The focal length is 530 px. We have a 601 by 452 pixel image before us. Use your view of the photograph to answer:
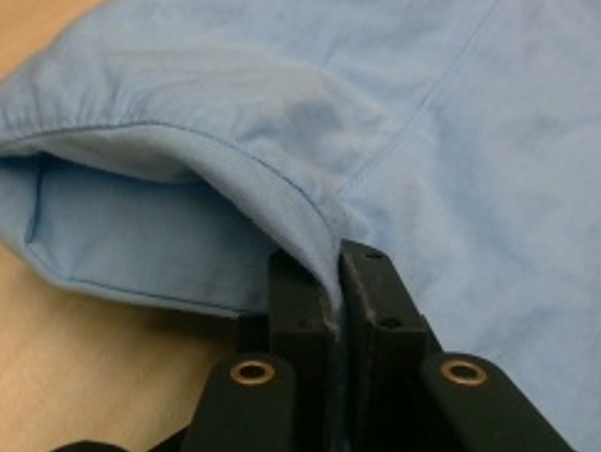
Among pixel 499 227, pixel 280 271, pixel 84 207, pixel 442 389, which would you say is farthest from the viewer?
pixel 499 227

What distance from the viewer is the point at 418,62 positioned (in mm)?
195

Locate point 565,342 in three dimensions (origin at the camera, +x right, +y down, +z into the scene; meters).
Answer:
(0.064, 0.029, 0.131)

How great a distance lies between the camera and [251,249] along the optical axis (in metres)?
0.113

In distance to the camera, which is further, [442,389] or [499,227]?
[499,227]

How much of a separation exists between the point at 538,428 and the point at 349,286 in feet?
0.129

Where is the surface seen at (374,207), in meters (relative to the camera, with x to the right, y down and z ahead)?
(0.021, -0.005, 0.154)

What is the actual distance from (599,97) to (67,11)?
0.196 meters

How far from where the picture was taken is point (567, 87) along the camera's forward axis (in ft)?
0.645

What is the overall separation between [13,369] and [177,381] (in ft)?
0.129

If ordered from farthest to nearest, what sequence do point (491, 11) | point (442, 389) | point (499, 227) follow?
point (491, 11) > point (499, 227) > point (442, 389)

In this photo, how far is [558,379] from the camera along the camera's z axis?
4.82 inches

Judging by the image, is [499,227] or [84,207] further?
[499,227]

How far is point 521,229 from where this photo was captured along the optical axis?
0.519 ft

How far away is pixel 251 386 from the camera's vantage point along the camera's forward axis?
0.221 feet

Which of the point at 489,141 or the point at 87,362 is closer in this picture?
the point at 87,362

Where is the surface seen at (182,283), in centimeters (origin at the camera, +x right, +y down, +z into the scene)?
(-2.5, 1.2, 11.0)

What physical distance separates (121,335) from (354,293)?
68 millimetres

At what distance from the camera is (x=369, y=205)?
15.4 cm

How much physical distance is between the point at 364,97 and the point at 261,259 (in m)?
0.092

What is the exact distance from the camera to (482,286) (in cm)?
14.0

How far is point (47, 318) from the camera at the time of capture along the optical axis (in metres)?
0.130

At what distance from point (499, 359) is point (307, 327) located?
0.064 metres
